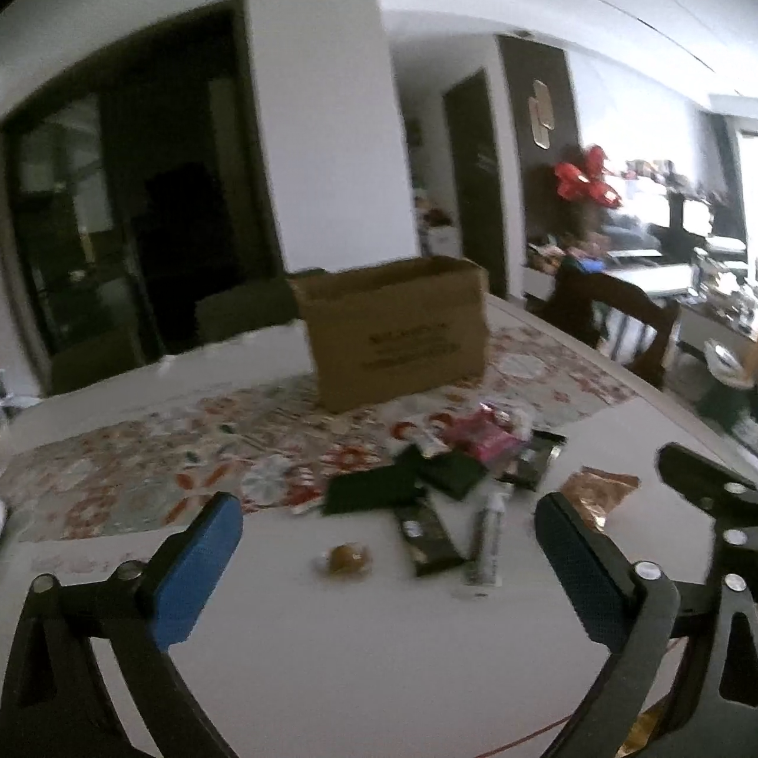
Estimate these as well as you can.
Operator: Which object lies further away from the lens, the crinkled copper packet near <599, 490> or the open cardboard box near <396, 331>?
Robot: open cardboard box
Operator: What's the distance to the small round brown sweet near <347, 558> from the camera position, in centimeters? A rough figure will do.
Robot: 26
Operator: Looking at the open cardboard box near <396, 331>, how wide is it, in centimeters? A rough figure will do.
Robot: 23
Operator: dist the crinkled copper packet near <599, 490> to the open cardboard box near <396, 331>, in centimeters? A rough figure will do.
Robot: 29
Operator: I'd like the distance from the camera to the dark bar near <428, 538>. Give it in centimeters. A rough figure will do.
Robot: 27
